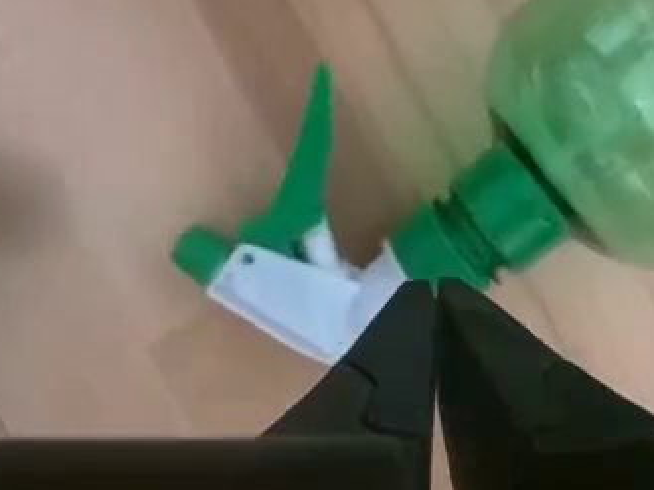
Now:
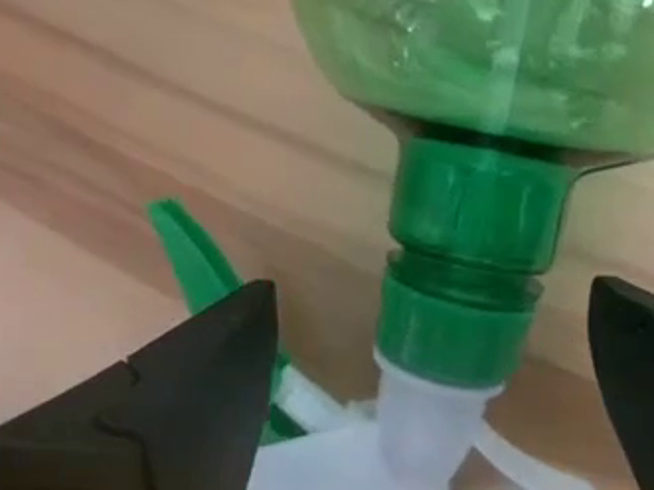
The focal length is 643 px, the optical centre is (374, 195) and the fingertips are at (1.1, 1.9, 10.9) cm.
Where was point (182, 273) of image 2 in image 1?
[305, 137]
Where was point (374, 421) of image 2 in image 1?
[354, 281]
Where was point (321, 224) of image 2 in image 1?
[385, 138]
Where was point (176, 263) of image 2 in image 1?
[306, 128]
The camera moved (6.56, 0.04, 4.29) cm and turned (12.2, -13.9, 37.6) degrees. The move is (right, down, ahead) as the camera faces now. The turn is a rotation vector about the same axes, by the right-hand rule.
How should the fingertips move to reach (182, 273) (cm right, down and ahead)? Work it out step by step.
Same point in image 1: (305, 137)
Lens distortion: small
Without the rotation = (305, 137) rotated by (-12.2, 13.9, -37.6) degrees = (474, 270)
Parallax in x = 474 - 182 = 292 px
Pixels from centre = 474 - 374 = 100 px
Depth = (focal length * move right - pixels from centre * move ahead) / parallax = (643 * 6.56 - 100 * 4.29) / 292 = (4218.08 - 429) / 292 = 3789.08 / 292 = 13.0 cm
Right of the camera = (x - centre x) * depth / focal length = (182 - 374) * 13.0 / 643 = -3.9 cm
Down from the camera = (y - centre y) * depth / focal length = (273 - 195) * 13.0 / 643 = 1.6 cm
Offset = (right, down, depth) - fingertips = (-3.9, 1.6, 13.0) - (1.1, 1.9, 10.9) = (-5.0, -0.3, 2.1) cm
Between the fingers? no
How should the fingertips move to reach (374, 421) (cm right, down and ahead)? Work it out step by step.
Same point in image 1: (354, 281)
Lens distortion: small
Without the rotation = (354, 281) rotated by (-12.2, 13.9, -37.6) degrees = (613, 364)
Parallax in x = 613 - 374 = 239 px
Pixels from centre = 613 - 374 = 239 px
Depth = (focal length * move right - pixels from centre * move ahead) / parallax = (643 * 6.56 - 239 * 4.29) / 239 = (4218.08 - 1025.31) / 239 = 3192.77 / 239 = 13.4 cm
Right of the camera = (x - centre x) * depth / focal length = (374 - 374) * 13.4 / 643 = 0.0 cm
Down from the camera = (y - centre y) * depth / focal length = (421 - 195) * 13.4 / 643 = 4.7 cm
Offset = (right, down, depth) - fingertips = (0.0, 4.7, 13.4) - (1.1, 1.9, 10.9) = (-1.1, 2.8, 2.5) cm
Between the fingers? no
